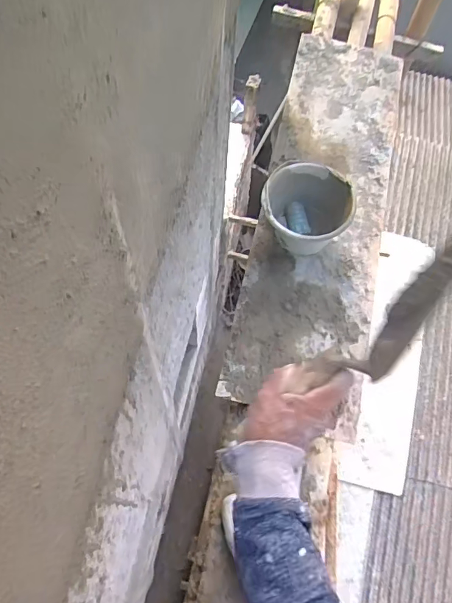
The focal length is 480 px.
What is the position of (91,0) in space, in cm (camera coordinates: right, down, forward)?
(-18.9, -42.1, 67.6)

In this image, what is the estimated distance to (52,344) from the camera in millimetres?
810

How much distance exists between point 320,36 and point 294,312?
3.314 ft

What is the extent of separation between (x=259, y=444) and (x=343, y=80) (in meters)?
1.515

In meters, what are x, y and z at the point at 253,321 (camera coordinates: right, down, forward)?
(0.076, 0.055, 1.348)

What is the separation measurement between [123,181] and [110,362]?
455 mm

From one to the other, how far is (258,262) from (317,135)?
1.639ft

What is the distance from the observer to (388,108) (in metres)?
1.607

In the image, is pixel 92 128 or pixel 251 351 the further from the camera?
pixel 251 351

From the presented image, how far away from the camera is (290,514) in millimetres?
421

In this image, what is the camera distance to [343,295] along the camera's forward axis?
1.422m

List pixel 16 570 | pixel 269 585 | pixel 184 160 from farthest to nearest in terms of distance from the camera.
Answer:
pixel 184 160 > pixel 16 570 > pixel 269 585

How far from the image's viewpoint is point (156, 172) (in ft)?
4.053

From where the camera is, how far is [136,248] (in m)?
1.203

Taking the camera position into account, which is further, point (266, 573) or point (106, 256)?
point (106, 256)

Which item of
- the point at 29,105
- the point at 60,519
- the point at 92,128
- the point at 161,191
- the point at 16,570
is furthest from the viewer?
the point at 161,191

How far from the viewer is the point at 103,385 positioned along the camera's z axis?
3.891 feet

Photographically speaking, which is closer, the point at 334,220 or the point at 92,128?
the point at 92,128

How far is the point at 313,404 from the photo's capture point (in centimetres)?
46.7

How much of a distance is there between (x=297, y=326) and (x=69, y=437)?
682mm

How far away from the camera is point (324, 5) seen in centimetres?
174.9

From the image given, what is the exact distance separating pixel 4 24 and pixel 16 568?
860 millimetres

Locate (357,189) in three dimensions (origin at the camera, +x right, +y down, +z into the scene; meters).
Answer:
(0.413, -0.354, 1.520)
